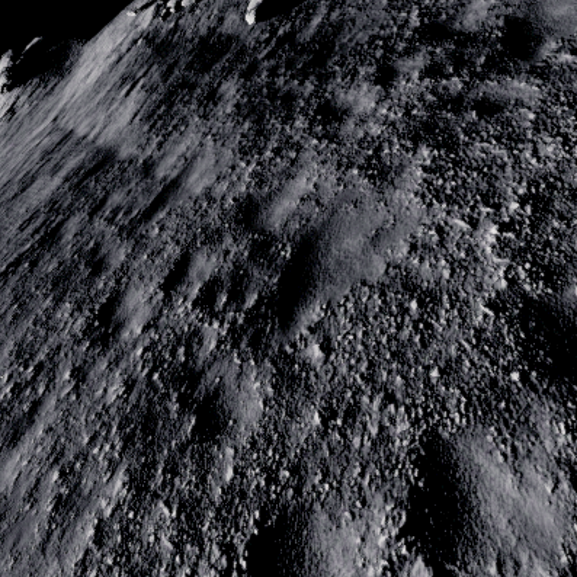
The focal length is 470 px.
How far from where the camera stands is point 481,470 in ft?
8.56

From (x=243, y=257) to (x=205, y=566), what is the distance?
2.94 m

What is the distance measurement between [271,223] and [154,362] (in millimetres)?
1934

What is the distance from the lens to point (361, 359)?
3.53m

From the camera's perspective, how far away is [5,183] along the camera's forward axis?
565 inches

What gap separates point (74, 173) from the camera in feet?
37.5

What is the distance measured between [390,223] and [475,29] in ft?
12.5

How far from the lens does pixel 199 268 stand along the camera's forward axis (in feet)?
18.7

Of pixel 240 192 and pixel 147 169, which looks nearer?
pixel 240 192

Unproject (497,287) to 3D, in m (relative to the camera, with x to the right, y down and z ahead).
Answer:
(1.52, -0.02, 3.23)

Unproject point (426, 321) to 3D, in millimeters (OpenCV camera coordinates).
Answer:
(1031, 231, 3405)

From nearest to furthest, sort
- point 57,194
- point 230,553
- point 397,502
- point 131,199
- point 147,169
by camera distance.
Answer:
point 397,502, point 230,553, point 131,199, point 147,169, point 57,194

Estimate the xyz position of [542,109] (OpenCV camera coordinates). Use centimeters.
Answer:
(251, -176, 412)

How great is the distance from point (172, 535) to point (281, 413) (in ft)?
3.39

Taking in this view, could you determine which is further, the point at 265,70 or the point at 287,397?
the point at 265,70

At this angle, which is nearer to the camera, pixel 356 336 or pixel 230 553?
pixel 230 553

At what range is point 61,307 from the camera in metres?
7.03

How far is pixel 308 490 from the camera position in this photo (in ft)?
10.3

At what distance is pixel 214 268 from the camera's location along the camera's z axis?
553 cm

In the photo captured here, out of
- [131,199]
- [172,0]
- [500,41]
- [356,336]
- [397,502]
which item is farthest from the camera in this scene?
[172,0]

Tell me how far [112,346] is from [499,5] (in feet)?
22.5

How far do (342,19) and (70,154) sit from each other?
808 centimetres

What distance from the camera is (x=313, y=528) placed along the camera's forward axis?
2979 mm
